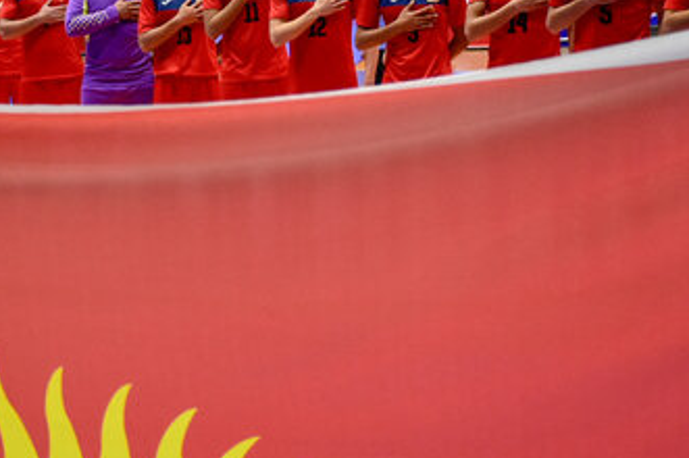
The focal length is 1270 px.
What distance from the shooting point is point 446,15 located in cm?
655

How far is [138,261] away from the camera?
2.13 metres

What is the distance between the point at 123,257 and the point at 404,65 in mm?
4476

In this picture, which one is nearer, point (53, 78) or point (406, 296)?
point (406, 296)

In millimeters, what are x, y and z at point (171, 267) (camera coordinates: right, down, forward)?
(-291, 65, 2117)

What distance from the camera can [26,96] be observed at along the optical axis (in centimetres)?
771

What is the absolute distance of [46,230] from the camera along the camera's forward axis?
7.05ft

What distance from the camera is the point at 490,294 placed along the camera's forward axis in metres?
2.05

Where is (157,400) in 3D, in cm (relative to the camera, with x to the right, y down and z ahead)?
(-32, 29, 215)

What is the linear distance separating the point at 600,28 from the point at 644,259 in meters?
4.34

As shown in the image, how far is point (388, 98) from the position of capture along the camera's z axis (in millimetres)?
2043

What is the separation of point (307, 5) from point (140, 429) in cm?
465

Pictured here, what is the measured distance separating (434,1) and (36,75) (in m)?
2.65

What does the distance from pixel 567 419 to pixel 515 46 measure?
15.0ft

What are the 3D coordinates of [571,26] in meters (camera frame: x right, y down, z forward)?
(1.08, -0.97, 6.13)

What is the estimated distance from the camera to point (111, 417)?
2.16m

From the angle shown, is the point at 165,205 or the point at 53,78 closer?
the point at 165,205

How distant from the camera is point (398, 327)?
2.08m

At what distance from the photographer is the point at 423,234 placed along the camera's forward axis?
6.74ft

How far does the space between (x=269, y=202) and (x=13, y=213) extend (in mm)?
452
